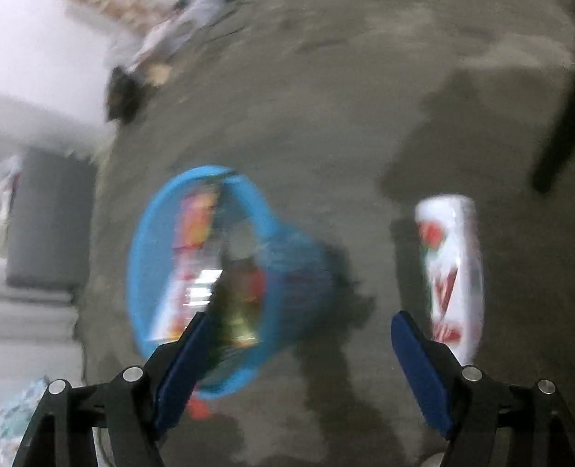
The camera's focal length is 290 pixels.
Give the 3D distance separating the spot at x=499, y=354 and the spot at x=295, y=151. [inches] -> Around 19.1 inches.
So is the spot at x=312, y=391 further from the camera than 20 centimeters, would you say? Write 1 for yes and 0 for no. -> 1
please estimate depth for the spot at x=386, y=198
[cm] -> Roughly 41.4 centimeters from the viewpoint.
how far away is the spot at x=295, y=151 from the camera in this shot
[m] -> Its depth is about 0.519 meters.
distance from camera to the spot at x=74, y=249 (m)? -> The depth is 0.957 meters.
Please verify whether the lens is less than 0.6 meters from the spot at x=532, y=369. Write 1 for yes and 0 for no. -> 1
